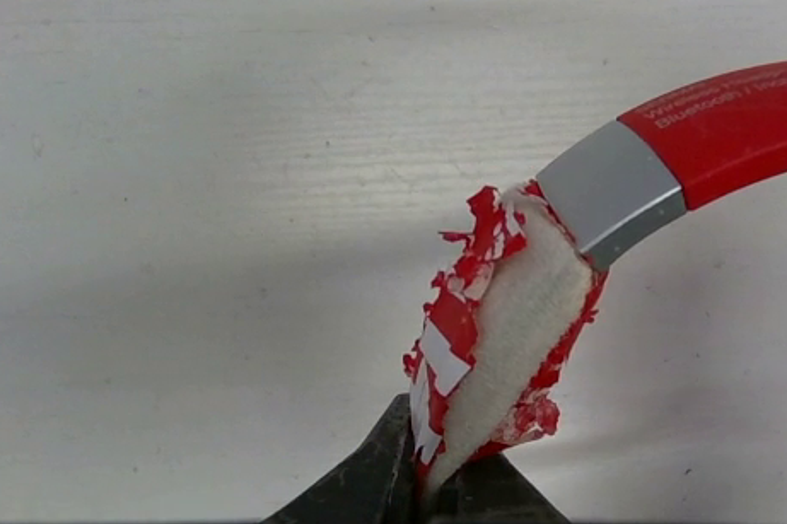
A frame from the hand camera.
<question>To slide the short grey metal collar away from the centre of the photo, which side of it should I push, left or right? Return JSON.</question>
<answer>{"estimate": "left"}</answer>
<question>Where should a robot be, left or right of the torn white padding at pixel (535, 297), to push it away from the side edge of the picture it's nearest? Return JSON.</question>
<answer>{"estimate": "right"}</answer>
